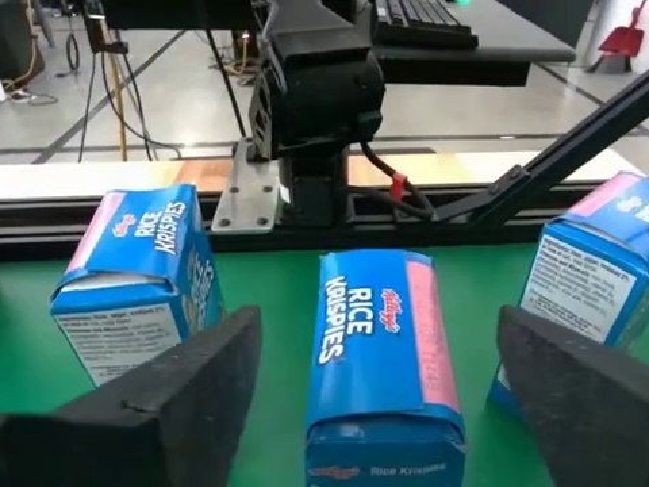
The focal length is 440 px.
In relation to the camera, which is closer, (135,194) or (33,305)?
(135,194)

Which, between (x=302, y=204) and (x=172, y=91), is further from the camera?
(x=172, y=91)

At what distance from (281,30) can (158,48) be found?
454.4 cm

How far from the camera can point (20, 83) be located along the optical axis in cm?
339.4

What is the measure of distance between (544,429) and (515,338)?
0.019m

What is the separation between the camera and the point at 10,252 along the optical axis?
35.2 centimetres

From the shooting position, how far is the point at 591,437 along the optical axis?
0.071m

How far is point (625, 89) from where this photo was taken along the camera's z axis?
1.006 feet

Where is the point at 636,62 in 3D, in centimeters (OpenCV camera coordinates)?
(260.1, -150.7, 352.6)

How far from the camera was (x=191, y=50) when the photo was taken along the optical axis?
4395 mm

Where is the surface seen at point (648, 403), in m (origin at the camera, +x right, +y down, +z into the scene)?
(0.046, 0.023, 0.059)

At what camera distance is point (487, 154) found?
1.653 feet

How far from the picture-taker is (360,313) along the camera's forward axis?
125 mm

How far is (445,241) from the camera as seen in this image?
1.177 feet

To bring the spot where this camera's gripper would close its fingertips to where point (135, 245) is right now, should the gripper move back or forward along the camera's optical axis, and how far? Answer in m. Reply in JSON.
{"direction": "forward", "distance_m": 0.048}

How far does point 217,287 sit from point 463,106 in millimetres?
3203

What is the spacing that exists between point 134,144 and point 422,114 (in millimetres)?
1831

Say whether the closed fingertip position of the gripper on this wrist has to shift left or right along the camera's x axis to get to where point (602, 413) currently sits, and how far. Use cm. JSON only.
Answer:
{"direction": "right", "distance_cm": 3.0}

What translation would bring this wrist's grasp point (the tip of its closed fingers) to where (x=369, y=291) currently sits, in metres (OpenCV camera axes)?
(-0.001, -0.006, 0.023)

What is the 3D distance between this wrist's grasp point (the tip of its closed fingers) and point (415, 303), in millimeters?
23

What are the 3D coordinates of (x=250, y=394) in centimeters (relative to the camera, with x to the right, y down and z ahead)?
(-1.6, 3.3, 9.7)

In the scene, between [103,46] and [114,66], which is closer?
[103,46]

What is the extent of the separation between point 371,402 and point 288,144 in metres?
0.232

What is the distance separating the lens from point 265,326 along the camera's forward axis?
0.959 ft

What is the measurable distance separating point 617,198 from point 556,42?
25.78 inches

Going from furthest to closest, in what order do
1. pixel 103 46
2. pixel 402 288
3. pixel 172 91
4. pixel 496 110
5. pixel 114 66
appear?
pixel 172 91 > pixel 496 110 > pixel 114 66 > pixel 103 46 > pixel 402 288

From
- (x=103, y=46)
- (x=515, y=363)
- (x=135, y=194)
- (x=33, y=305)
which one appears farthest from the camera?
(x=103, y=46)
